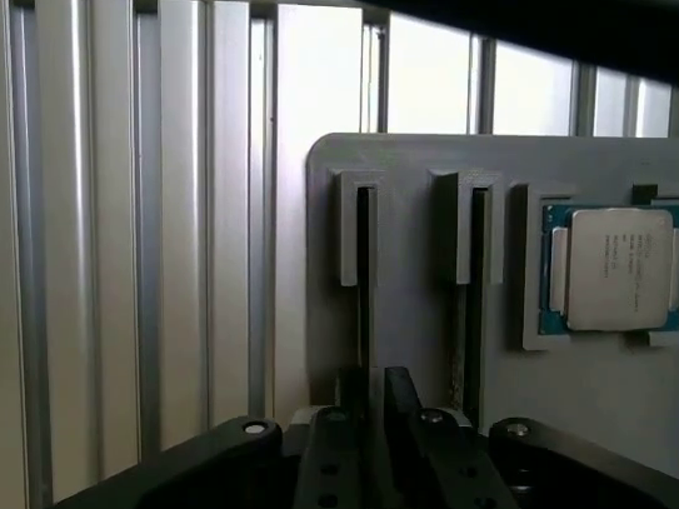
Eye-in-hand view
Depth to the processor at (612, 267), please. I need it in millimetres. approximately 168 millimetres
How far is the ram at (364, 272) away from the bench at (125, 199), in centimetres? approximately 9.1 centimetres
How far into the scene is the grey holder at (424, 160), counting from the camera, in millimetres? approximately 175 millimetres
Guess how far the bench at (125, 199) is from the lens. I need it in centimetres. approximately 17.5 centimetres
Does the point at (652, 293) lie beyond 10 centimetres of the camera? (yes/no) yes
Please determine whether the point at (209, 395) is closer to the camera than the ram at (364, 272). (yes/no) no
